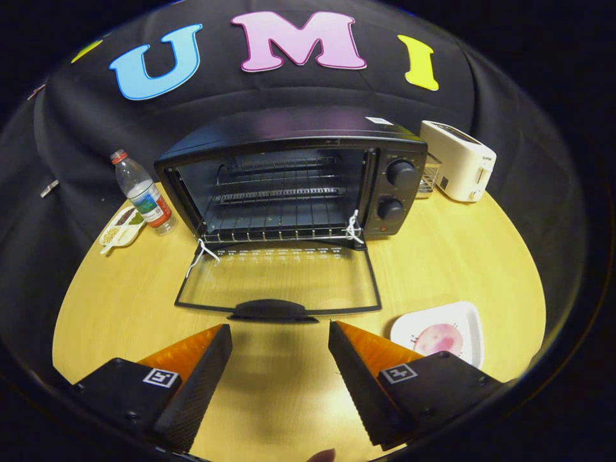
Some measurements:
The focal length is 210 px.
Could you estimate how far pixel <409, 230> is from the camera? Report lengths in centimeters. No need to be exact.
37 cm.

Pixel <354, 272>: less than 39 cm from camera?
Yes.

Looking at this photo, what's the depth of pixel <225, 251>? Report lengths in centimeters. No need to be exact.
34 cm.

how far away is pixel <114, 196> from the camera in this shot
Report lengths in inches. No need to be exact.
22 in.

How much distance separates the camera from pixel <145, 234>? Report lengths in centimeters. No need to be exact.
38 cm.

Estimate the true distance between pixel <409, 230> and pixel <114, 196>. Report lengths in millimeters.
1045 mm.

